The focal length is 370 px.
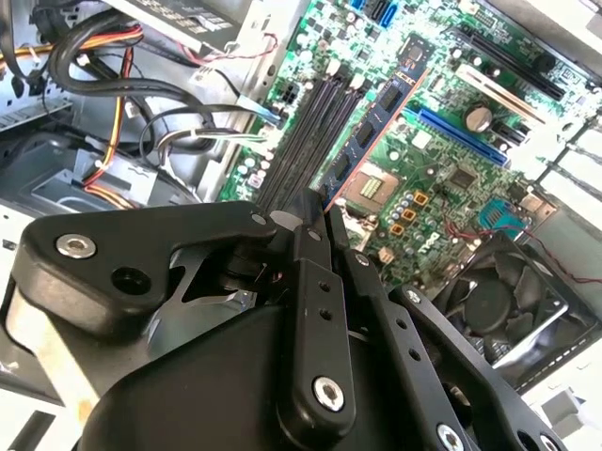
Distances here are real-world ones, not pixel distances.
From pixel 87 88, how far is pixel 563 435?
456 mm

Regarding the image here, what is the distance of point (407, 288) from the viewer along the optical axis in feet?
0.382

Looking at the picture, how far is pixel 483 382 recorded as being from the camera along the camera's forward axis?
91 mm

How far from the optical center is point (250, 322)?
7.8cm

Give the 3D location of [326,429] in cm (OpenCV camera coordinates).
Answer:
(0.4, 3.1, 5.6)

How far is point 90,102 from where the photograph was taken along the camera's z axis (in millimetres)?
314

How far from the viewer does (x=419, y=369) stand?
7.7 centimetres

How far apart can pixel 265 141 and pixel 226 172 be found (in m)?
0.066

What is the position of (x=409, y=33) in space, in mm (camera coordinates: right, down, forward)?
(82, -144, 277)

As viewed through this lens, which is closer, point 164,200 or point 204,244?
point 204,244

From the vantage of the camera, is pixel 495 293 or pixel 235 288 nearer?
pixel 235 288

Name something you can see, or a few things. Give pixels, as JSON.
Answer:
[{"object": "ram", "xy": [376, 113]}]

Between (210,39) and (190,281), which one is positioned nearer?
(190,281)

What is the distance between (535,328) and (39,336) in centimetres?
26.1

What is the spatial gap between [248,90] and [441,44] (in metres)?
0.155

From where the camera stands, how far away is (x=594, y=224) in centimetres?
26.6

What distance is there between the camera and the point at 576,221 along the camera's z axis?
0.280 meters

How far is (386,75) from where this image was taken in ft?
0.960
